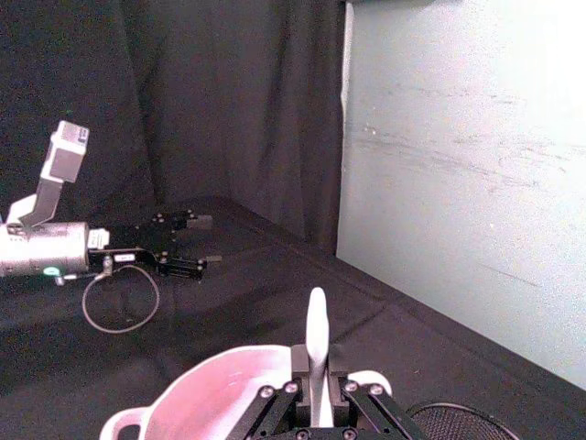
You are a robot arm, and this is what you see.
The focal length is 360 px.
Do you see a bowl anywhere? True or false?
true
